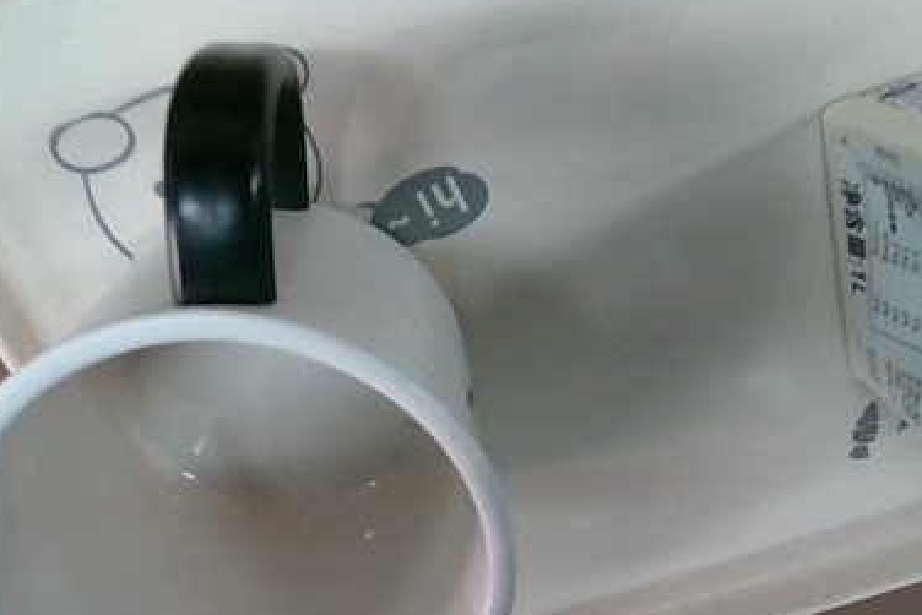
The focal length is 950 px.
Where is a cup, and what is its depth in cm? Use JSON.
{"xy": [221, 513], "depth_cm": 22.8}
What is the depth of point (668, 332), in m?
0.24
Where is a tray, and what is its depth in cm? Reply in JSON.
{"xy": [577, 28], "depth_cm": 20.5}
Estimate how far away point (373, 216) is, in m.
0.22
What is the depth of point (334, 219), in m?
0.21
